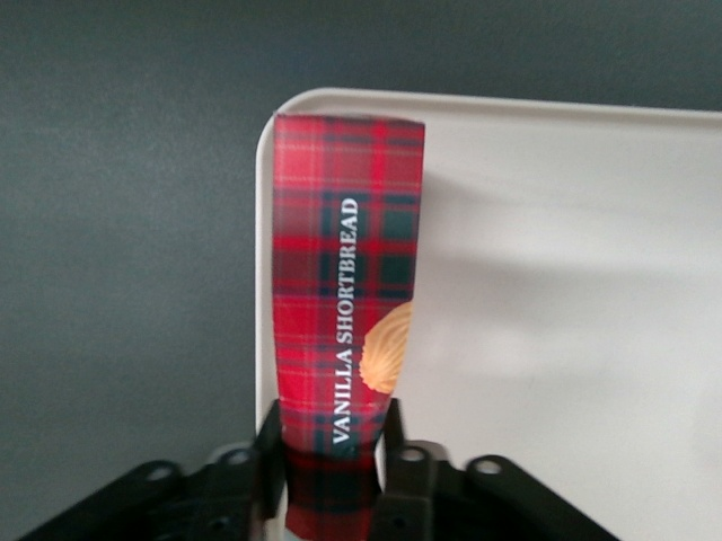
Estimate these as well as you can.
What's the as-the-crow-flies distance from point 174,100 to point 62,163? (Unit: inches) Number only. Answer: 2.4
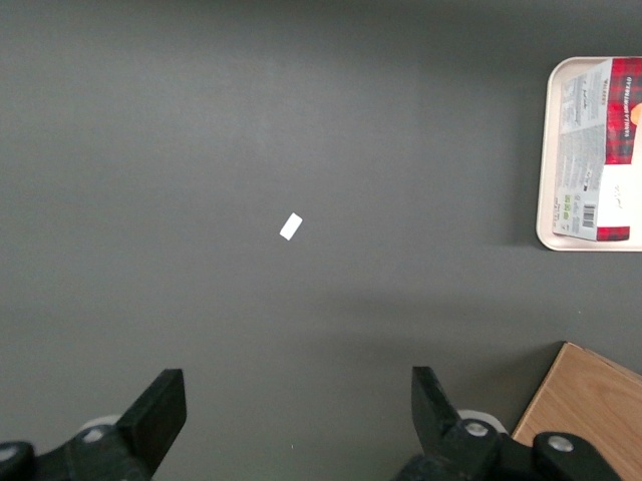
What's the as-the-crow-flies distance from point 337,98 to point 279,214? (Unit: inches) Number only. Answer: 7.2
